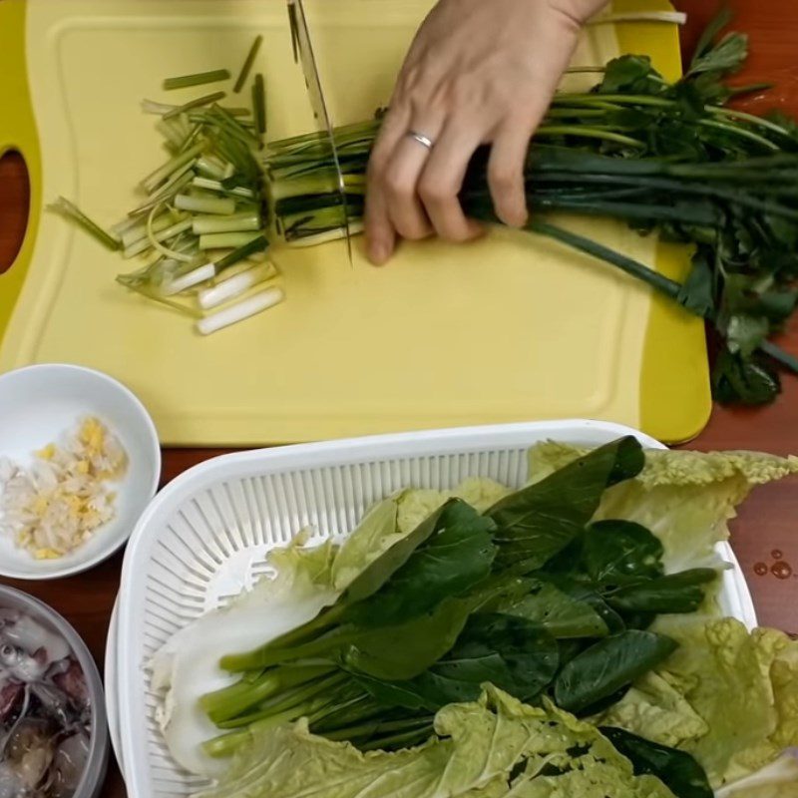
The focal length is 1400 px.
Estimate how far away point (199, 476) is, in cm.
83.2
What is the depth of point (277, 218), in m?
0.97
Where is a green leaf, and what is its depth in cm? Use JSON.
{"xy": [479, 665], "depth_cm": 75.0}
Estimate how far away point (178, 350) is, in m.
0.95
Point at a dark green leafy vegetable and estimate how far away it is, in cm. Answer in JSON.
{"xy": [473, 616], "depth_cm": 75.9}
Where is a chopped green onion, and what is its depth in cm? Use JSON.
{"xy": [240, 311], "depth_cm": 95.1}
